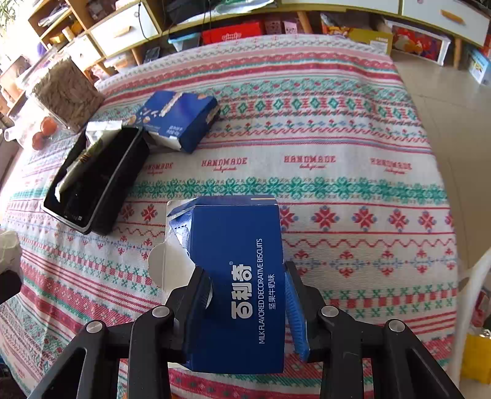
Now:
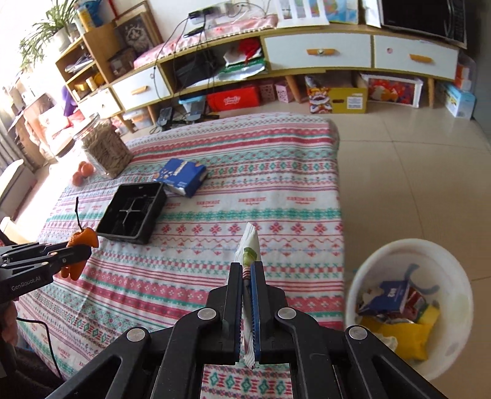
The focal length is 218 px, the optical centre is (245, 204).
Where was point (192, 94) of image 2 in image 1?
[184, 32]
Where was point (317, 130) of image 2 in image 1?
[379, 63]
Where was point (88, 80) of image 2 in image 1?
[64, 31]
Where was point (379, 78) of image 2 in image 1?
[404, 27]
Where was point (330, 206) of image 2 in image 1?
[433, 181]
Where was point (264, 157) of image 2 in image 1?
[314, 89]
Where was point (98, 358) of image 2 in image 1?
on the gripper
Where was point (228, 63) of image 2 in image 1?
out of view
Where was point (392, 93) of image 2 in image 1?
[417, 45]
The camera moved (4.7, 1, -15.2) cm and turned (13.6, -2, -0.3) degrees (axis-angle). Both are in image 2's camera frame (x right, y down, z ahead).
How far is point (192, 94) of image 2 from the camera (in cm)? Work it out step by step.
Same point in image 1: (184, 32)
Lens distortion: too large to triangulate
Depth by eye ≈ 97.8 cm
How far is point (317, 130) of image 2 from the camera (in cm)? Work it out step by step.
Same point in image 1: (379, 63)
Lens distortion: too large to triangulate
Depth by eye ≈ 38.5 cm
